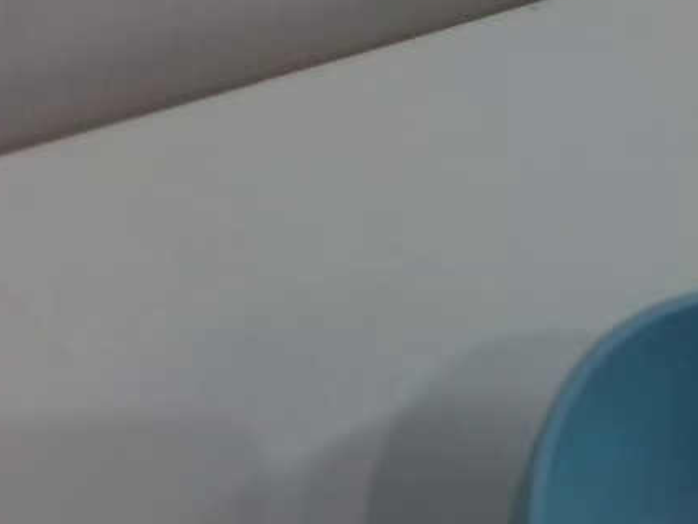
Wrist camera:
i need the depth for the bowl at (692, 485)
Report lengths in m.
approx. 0.260 meters

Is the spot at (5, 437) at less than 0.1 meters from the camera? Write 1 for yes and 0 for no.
0

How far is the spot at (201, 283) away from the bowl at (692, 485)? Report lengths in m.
approx. 0.139 meters

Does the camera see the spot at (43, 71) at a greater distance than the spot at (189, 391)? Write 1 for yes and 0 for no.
1

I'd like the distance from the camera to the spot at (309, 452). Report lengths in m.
approx. 0.261 meters

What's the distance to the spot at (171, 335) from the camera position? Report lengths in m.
approx. 0.270 meters

